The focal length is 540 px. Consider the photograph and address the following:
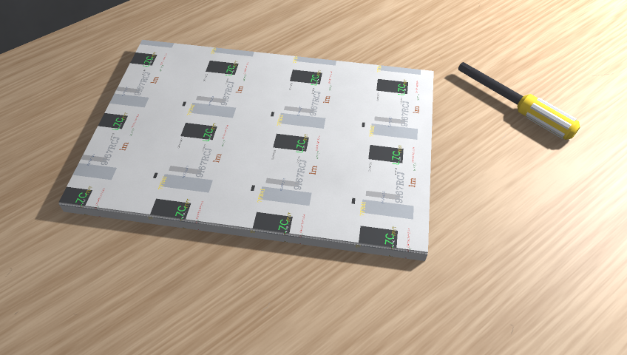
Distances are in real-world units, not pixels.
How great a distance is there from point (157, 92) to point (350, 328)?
23.4cm

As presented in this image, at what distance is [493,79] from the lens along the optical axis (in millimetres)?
431

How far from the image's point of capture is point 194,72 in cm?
43.6

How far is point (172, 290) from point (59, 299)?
69mm

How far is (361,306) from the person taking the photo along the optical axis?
1.088 feet

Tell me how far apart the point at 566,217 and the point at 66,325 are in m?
0.33

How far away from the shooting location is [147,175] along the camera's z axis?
376 mm

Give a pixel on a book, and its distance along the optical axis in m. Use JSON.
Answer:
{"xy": [265, 149], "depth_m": 0.390}

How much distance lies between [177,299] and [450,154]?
21.7 cm

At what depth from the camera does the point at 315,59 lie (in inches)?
17.57

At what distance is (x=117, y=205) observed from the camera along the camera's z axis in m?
0.36

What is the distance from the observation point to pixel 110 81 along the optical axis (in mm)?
445

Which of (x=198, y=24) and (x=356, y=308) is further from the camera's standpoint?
(x=198, y=24)

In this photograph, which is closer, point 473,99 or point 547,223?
point 547,223

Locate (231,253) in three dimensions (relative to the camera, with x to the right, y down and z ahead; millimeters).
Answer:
(-53, 49, 353)

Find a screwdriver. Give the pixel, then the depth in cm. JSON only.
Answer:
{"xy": [529, 106], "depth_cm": 41.2}

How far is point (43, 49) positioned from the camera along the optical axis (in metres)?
0.47

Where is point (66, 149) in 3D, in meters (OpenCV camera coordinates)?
(-0.183, -0.021, 0.403)

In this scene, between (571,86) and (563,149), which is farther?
(571,86)
